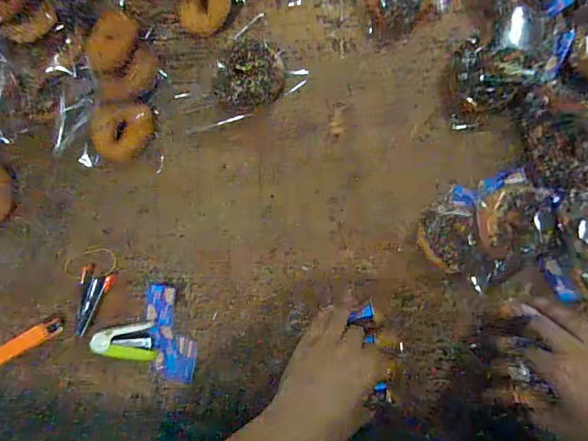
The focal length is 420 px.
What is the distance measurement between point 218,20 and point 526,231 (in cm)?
46.5

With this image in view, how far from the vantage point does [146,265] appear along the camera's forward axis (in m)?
0.573

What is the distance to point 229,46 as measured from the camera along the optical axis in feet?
1.810

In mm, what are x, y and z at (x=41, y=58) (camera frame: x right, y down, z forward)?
(-338, -217, 544)

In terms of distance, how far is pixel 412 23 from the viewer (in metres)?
0.544

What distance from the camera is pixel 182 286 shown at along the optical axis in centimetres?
57.5

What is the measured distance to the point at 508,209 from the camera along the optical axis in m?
0.497

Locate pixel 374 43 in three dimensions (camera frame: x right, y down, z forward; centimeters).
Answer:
(10.2, -22.7, 55.4)

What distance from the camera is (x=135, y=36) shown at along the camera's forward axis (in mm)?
557

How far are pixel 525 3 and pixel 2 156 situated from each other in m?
0.693

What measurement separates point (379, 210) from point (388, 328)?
151mm

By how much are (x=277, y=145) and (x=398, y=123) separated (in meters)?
0.158

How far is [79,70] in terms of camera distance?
21.81 inches

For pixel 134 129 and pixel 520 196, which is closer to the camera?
pixel 520 196

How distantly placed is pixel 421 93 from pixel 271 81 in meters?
0.191

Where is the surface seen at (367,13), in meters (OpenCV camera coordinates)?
(0.093, -0.265, 0.551)

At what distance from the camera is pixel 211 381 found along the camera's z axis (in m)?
0.555

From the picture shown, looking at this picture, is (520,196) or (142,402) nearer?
(520,196)

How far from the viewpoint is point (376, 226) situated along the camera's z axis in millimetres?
558

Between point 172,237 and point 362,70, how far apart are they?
1.104 ft
